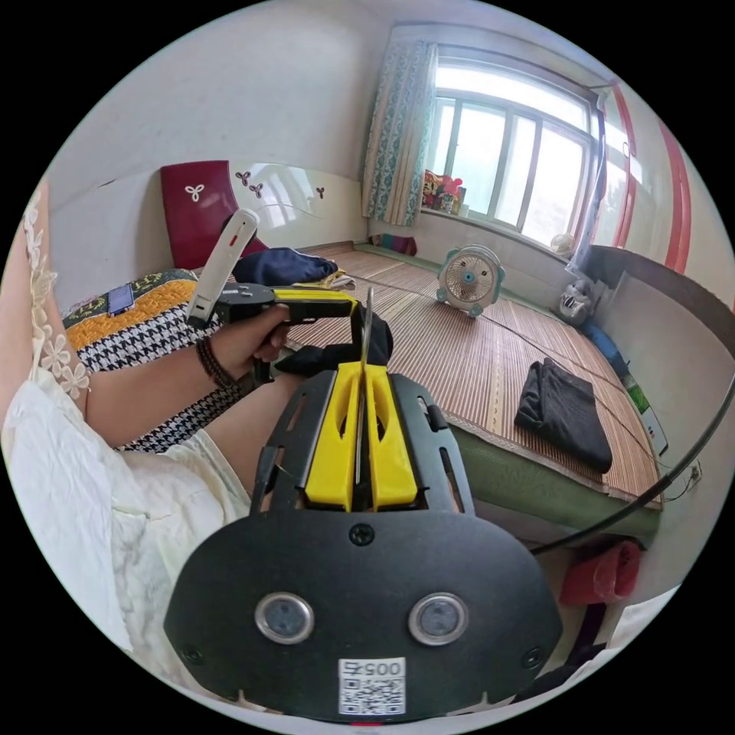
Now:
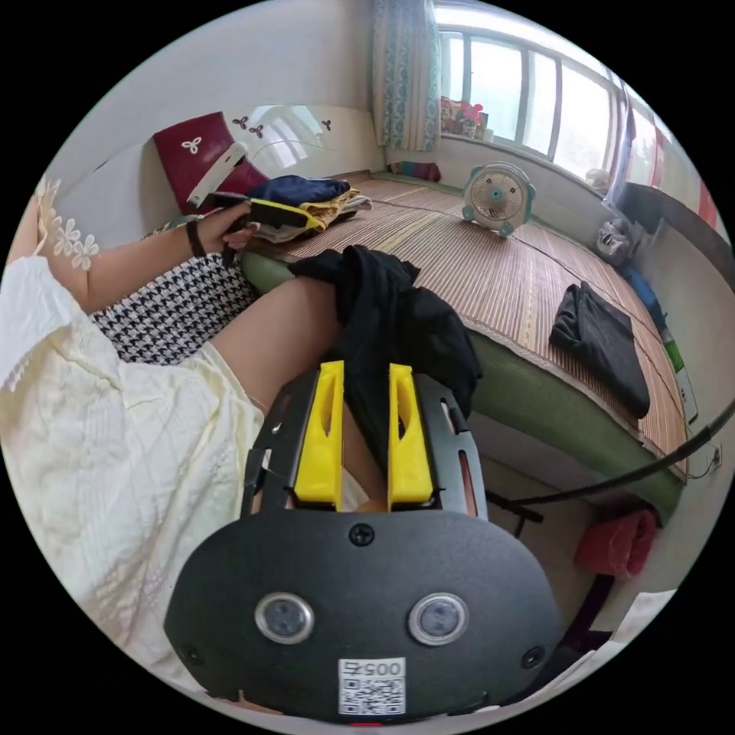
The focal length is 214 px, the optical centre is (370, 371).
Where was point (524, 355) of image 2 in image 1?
[491, 441]
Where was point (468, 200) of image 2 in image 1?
[442, 282]
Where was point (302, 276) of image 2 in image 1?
[293, 370]
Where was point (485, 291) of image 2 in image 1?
[456, 380]
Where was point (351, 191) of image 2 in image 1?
[338, 271]
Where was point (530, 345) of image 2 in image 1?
[497, 430]
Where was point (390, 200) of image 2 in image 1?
[371, 277]
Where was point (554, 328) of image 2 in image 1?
[519, 411]
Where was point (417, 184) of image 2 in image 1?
[395, 259]
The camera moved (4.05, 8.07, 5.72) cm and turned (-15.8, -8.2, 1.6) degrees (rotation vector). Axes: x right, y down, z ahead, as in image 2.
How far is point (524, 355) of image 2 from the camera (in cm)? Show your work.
Same point in image 1: (491, 441)
Lens distortion: too large to triangulate
Depth by eye: about 45.6 cm
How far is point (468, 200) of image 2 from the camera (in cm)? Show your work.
Same point in image 1: (442, 282)
Lens distortion: too large to triangulate
Depth by eye: about 87.0 cm
